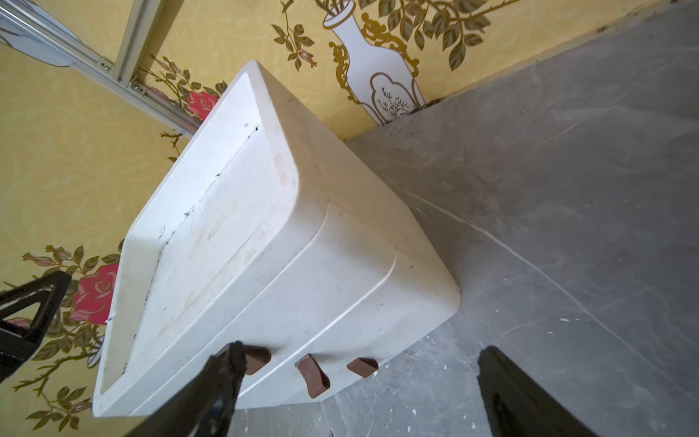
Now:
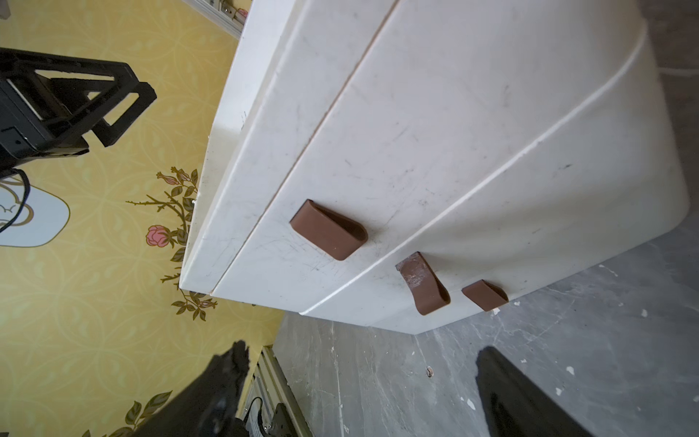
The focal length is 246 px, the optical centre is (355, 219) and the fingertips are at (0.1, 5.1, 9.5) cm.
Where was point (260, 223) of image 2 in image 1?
[189, 362]
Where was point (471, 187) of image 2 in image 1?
[333, 320]
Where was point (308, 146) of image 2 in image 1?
[230, 322]
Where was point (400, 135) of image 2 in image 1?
[286, 309]
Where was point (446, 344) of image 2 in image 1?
[343, 406]
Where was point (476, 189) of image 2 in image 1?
[336, 320]
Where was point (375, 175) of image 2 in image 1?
[274, 325]
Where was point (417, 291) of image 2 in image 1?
[309, 381]
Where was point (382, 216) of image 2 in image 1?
[281, 341]
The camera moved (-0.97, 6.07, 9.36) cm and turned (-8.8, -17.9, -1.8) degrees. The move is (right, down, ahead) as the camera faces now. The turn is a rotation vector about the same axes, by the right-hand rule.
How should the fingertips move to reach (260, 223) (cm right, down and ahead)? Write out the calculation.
Same point in image 1: (189, 362)
Lens distortion: small, but non-square pixels can throw off triangulation
Estimated depth: about 12.4 cm
Right of the camera = (x - centre x) * depth / focal length = (260 - 355) * 12.4 / 246 = -4.8 cm
Down from the camera = (y - centre y) * depth / focal length = (223 - 219) * 12.4 / 246 = 0.2 cm
From the fingertips = (right, down, depth) - fingertips = (-4.8, 0.2, 12.4) - (0.1, 5.1, 9.5) = (-4.9, -4.9, 2.9) cm
If I closed now, would that point be between the fingertips? no
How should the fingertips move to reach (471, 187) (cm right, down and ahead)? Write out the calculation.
Same point in image 1: (333, 320)
Lens distortion: small, but non-square pixels can throw off triangulation
Estimated depth: about 11.4 cm
Right of the camera = (x - centre x) * depth / focal length = (471 - 355) * 11.4 / 246 = 5.4 cm
Down from the camera = (y - centre y) * depth / focal length = (187 - 219) * 11.4 / 246 = -1.5 cm
From the fingertips = (right, down, depth) - fingertips = (5.4, -1.5, 11.4) - (0.1, 5.1, 9.5) = (5.3, -6.6, 1.9) cm
If I closed now, would that point be between the fingertips? no
